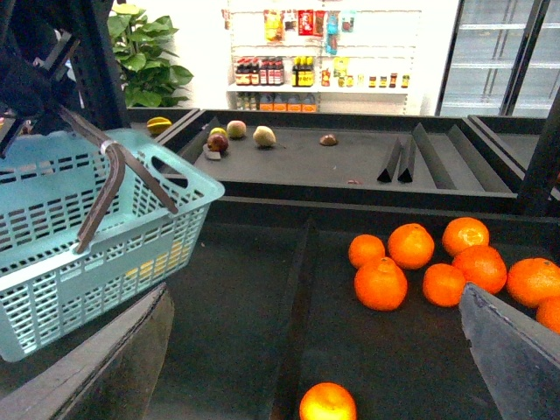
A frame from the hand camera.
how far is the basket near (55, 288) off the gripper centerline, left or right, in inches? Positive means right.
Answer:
-11
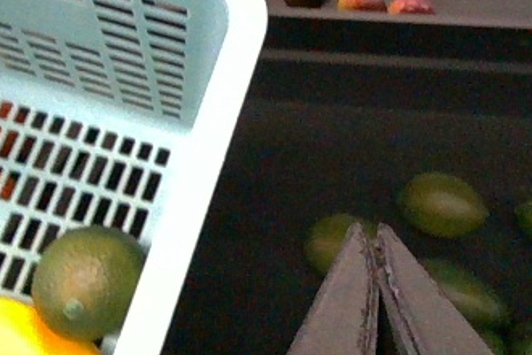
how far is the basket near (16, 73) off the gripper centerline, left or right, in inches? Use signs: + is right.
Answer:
-9
